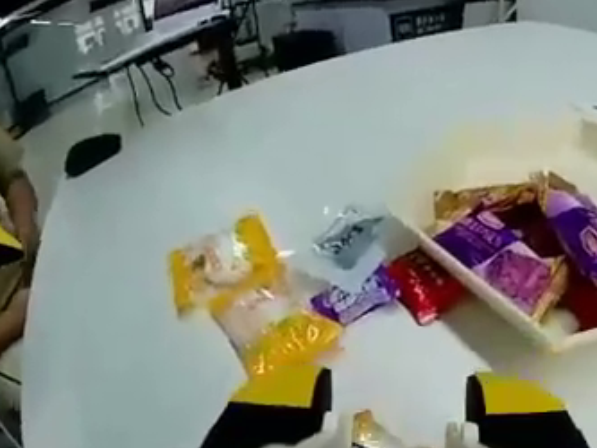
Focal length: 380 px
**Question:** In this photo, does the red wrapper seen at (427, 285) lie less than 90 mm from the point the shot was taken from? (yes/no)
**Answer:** No.

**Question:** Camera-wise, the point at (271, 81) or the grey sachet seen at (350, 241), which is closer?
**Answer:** The grey sachet seen at (350, 241).

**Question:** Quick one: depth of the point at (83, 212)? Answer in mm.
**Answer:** 375 mm.

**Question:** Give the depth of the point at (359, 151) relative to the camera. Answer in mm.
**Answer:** 335 mm.

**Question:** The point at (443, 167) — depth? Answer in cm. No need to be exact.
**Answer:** 23 cm.

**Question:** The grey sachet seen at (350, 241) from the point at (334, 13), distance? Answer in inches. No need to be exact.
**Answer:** 95 in.

